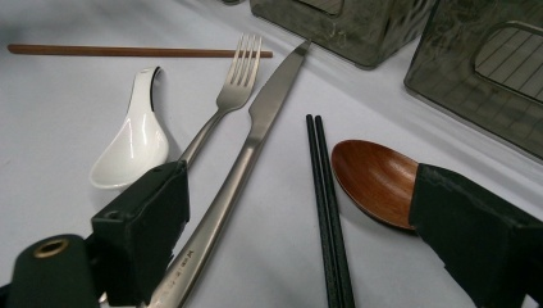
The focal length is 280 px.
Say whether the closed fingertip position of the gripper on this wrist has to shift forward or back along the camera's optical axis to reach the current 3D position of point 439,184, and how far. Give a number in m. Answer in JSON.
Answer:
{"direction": "back", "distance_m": 0.035}

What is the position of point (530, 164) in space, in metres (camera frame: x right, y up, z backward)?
(0.147, -0.006, -0.156)

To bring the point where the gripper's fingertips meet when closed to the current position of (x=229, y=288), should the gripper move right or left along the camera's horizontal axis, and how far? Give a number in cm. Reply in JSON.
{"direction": "left", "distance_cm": 2.8}

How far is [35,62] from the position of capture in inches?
10.03

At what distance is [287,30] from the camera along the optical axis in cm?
25.6

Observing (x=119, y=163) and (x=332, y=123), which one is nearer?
(x=119, y=163)

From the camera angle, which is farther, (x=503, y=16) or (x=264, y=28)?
(x=264, y=28)

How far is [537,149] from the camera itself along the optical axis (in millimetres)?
154

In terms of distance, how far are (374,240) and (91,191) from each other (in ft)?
0.53

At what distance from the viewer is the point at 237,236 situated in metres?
0.14

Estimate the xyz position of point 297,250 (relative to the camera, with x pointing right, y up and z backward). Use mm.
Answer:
(13, -46, -135)

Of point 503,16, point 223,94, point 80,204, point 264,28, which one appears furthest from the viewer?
point 264,28

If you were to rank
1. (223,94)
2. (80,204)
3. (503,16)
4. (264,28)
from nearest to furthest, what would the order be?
1. (503,16)
2. (80,204)
3. (223,94)
4. (264,28)

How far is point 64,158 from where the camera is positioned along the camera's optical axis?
180 millimetres

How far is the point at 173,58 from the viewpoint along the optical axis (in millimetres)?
244

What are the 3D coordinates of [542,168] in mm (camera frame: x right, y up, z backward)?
(152, -8, -154)

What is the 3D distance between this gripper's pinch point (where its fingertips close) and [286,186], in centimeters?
4.5

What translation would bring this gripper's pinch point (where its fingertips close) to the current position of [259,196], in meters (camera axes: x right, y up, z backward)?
(-0.015, -0.015, -0.042)

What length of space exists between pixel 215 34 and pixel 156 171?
8.80 inches

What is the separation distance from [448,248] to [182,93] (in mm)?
195

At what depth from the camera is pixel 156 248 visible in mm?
66

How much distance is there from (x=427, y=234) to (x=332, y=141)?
0.10 metres

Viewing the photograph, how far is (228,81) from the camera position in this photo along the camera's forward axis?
21.3cm

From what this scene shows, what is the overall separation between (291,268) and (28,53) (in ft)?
1.03

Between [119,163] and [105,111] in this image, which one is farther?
[105,111]

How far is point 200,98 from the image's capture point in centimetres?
20.8

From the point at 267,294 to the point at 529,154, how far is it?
0.17 metres
